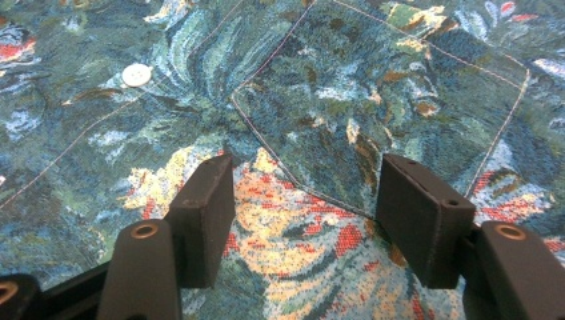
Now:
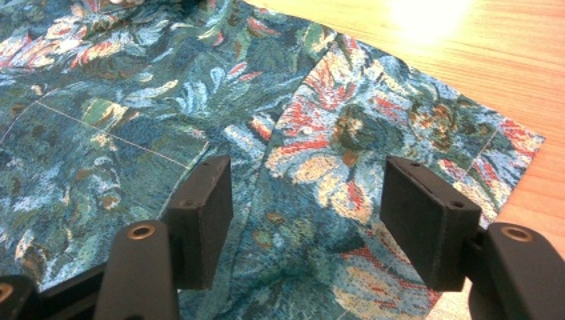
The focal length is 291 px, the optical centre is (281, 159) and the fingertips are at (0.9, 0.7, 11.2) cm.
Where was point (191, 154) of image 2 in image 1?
[519, 77]
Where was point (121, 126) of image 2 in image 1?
[439, 34]
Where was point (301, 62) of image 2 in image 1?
out of view
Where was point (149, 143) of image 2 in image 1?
[470, 58]
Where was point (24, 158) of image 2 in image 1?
[318, 49]
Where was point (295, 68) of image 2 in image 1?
out of view
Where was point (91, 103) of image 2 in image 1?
[392, 6]
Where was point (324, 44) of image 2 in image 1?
out of view
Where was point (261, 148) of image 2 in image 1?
out of view
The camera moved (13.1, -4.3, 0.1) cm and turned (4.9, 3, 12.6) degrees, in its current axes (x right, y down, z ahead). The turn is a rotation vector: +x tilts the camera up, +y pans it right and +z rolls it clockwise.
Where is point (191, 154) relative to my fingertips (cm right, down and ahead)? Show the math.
Match in image 1: (519, 77)
Lens distortion: small
With the camera's turn undone = (519, 77) rotated by (-4.9, -3, -12.6) degrees = (470, 61)
Shift in x = 470 - 191 = 279 px
Pixels from centre = 470 - 281 = 189 px
Depth = (focal length * move right - pixels from centre * move ahead) / shift = (291 * 13.1 - 189 * 0.1) / 279 = (3812.1 - 18.9) / 279 = 3793.2 / 279 = 13.6 cm
Right of the camera = (x - centre x) * depth / focal length = (191 - 281) * 13.6 / 291 = -4.2 cm
Down from the camera = (y - centre y) * depth / focal length = (154 - 159) * 13.6 / 291 = -0.2 cm
Offset = (right, down, depth) - fingertips = (-4.2, -0.2, 13.6) - (0.9, 0.7, 11.2) = (-5.1, -0.9, 2.4) cm
If I closed now, would that point be between the fingertips? no
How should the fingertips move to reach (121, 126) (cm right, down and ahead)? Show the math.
Match in image 1: (439, 34)
Lens distortion: small
With the camera's turn undone = (439, 34) rotated by (-4.9, -3, -12.6) degrees = (388, 37)
Shift in x = 388 - 121 = 267 px
Pixels from centre = 388 - 281 = 107 px
Depth = (focal length * move right - pixels from centre * move ahead) / shift = (291 * 13.1 - 107 * 0.1) / 267 = (3812.1 - 10.7) / 267 = 3801.4 / 267 = 14.2 cm
Right of the camera = (x - centre x) * depth / focal length = (121 - 281) * 14.2 / 291 = -7.8 cm
Down from the camera = (y - centre y) * depth / focal length = (126 - 159) * 14.2 / 291 = -1.6 cm
Offset = (right, down, depth) - fingertips = (-7.8, -1.6, 14.2) - (0.9, 0.7, 11.2) = (-8.7, -2.3, 3.0) cm
If I closed now, would that point be between the fingertips? no
